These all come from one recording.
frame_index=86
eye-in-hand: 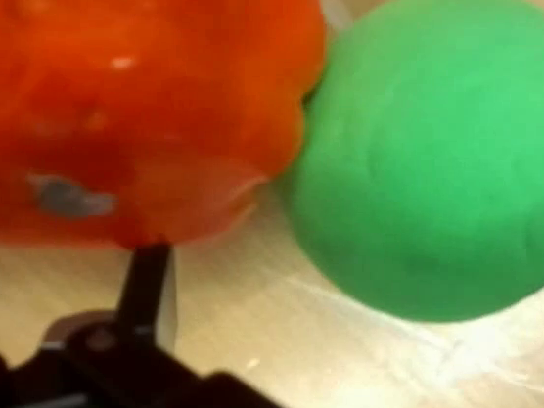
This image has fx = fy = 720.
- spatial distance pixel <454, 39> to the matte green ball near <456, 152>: 0.02 meters
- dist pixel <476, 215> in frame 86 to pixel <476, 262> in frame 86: 0.01 meters
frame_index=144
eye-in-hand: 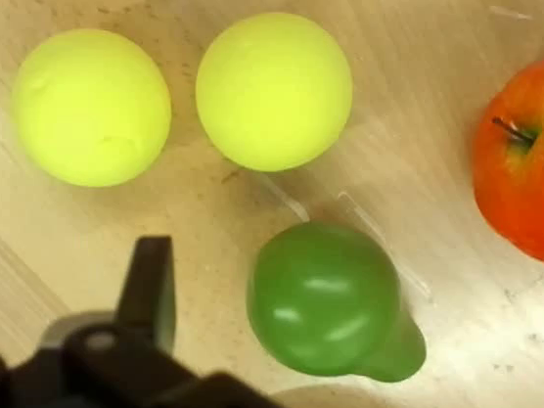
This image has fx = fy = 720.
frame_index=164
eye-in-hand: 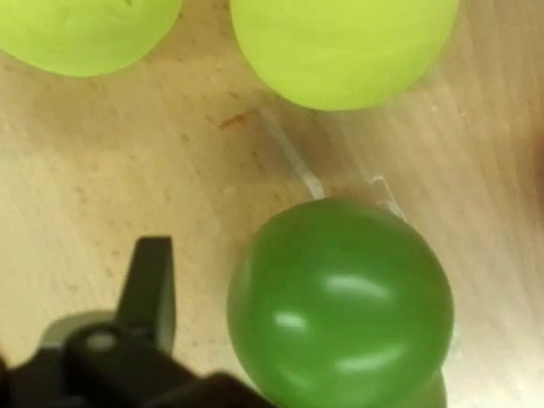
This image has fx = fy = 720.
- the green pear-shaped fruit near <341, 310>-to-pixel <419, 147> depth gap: 0.06 meters
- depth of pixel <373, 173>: 0.25 meters
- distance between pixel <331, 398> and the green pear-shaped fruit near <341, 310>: 0.03 meters
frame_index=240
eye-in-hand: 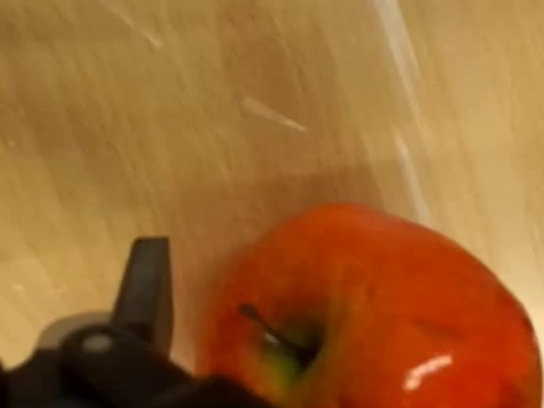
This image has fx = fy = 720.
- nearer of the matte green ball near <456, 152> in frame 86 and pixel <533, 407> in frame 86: the matte green ball near <456, 152> in frame 86
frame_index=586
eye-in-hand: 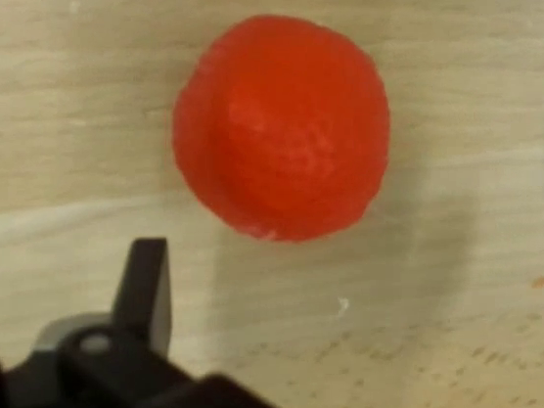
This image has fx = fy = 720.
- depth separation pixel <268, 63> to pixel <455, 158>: 0.03 meters
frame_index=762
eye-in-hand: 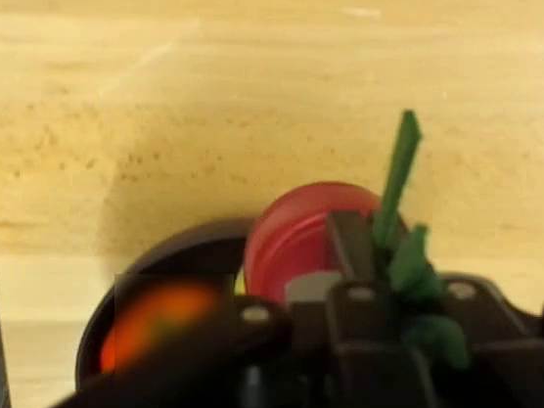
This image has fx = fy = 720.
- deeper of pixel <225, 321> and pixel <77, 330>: pixel <77, 330>
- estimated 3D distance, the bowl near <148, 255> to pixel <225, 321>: 0.25 meters
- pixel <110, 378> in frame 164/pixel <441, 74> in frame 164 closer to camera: pixel <110, 378> in frame 164
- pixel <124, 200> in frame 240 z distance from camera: 0.19 meters
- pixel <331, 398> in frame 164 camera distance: 0.20 meters
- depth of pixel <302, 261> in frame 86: 0.17 meters
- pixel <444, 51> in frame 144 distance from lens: 0.30 meters
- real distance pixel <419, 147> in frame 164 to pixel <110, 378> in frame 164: 0.18 meters
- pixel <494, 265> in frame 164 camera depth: 0.26 meters
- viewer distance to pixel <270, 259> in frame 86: 0.17 meters
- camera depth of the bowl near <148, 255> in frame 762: 0.36 meters
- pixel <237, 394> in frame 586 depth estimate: 0.09 meters
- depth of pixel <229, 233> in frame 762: 0.36 meters
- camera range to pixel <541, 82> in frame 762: 0.36 meters
